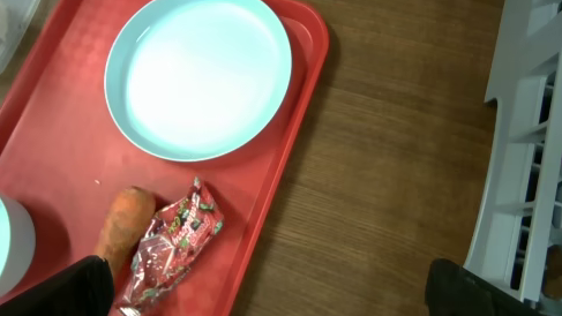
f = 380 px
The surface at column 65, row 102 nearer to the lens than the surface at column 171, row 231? no
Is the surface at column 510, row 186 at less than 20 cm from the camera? no
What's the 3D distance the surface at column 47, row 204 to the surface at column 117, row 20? 20.7 cm
